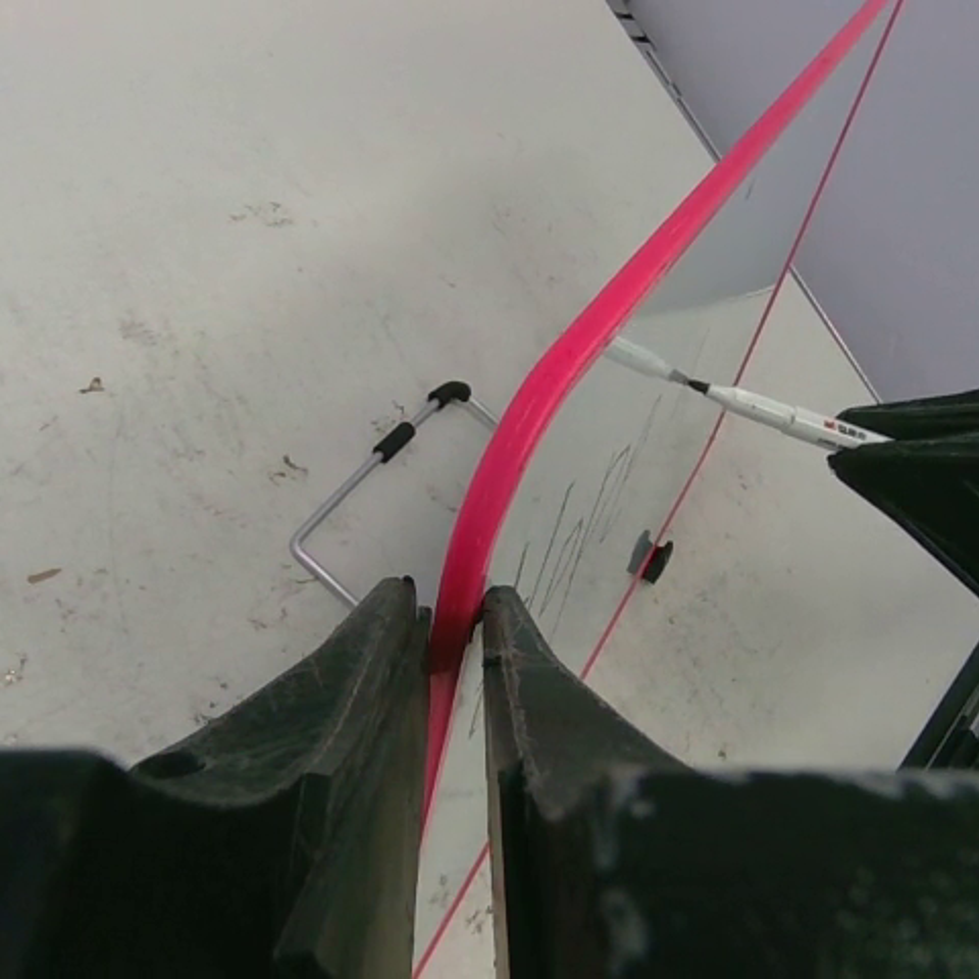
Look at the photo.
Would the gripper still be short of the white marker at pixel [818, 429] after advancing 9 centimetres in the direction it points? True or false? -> True.
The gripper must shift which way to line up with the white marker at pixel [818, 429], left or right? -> Right.
